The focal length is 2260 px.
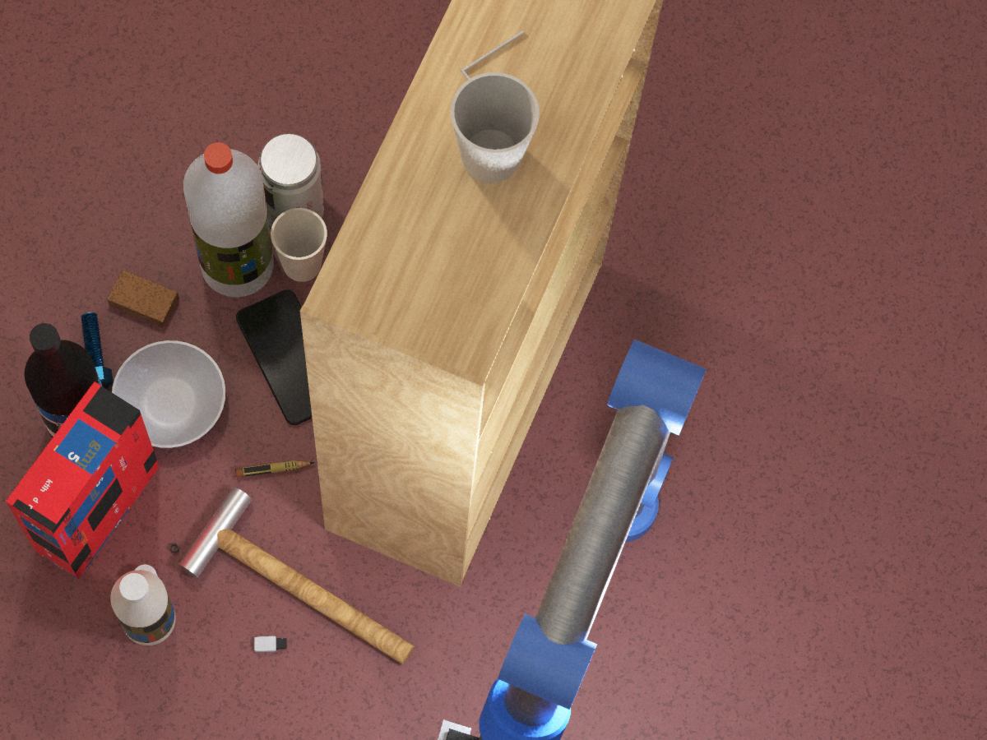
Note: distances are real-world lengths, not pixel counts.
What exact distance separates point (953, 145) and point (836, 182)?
0.16 meters

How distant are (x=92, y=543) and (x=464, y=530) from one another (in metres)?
0.46

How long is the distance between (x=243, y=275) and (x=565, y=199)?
75.3 centimetres

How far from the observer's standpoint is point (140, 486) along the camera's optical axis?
8.533ft

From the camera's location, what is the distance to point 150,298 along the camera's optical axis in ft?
8.78

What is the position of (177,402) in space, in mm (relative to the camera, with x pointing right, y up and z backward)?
(-371, -38, -2653)

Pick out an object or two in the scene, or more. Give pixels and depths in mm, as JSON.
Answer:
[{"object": "bowl", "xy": [173, 390], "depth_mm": 2657}, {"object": "hex key", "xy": [488, 54], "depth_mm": 2020}]

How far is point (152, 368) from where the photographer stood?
2.66 metres

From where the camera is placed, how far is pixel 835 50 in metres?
2.84

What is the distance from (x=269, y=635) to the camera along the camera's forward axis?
101.20 inches

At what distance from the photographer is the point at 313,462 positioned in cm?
263.4

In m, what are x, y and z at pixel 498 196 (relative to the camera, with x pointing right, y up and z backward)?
(0.004, 0.152, -1.978)

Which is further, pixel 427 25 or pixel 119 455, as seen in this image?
pixel 427 25

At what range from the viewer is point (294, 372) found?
2666 millimetres

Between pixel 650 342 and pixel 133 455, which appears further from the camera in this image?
pixel 650 342

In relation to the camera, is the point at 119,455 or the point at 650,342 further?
the point at 650,342

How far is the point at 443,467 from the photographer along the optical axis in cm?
218.7

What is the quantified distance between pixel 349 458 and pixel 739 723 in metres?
0.59
